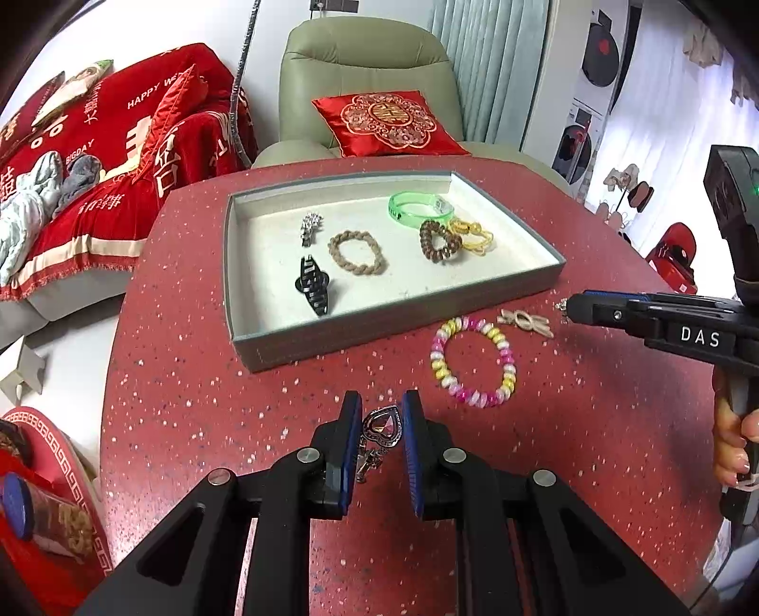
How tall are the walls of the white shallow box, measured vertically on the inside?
0.032 m
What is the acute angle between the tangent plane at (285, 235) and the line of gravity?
90 deg
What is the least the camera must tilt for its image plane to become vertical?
46 deg
